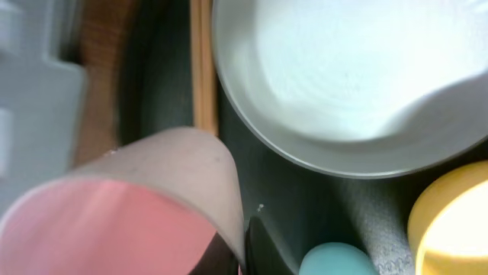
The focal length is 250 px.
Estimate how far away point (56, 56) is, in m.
0.186
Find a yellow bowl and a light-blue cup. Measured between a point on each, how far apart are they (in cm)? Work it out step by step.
Yellow bowl: pixel (456, 228), depth ≈ 16.8 cm
Light-blue cup: pixel (334, 259), depth ≈ 16.8 cm
Difference in the image plane ≈ 8.7 cm
Depth difference = 16.8 - 16.8 = 0.0 cm
Total distance = √(difference in the image plane² + depth difference²) = √(8.7² + 0.0²) = 8.7 cm
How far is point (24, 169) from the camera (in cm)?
20.2
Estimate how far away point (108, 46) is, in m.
0.209
